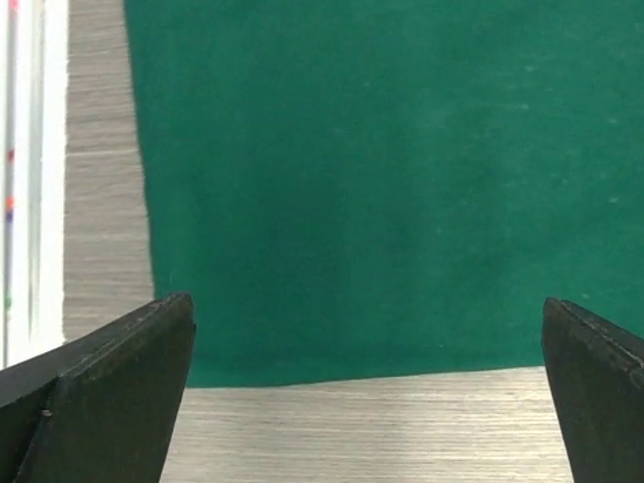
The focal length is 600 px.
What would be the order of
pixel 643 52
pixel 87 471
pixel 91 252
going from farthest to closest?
pixel 91 252, pixel 643 52, pixel 87 471

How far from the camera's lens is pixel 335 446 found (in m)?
0.304

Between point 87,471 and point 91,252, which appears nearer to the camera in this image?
point 87,471

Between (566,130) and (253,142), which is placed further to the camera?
(253,142)

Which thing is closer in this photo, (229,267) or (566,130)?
(566,130)

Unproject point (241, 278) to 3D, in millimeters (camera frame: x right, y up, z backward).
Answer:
(-41, -19, -317)

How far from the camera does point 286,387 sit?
31.1cm

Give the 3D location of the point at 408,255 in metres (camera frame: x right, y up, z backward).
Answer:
(0.044, -0.007, -0.298)

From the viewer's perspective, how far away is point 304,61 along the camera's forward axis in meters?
0.314

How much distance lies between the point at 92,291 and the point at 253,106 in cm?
13.5

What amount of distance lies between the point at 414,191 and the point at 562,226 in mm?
74

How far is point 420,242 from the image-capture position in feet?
0.973

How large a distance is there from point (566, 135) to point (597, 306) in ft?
0.278

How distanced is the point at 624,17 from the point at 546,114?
0.199 feet

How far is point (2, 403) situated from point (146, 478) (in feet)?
0.160

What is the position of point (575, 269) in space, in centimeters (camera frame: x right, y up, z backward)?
(12.4, -1.3, -28.0)

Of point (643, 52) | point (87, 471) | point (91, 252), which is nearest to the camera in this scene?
point (87, 471)

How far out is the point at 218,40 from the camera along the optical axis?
0.325 m

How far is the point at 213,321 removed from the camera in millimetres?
319

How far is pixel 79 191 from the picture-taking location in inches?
13.51

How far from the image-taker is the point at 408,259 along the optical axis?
0.977 ft

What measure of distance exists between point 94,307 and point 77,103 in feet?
0.376

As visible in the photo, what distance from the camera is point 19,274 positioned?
1.149 ft
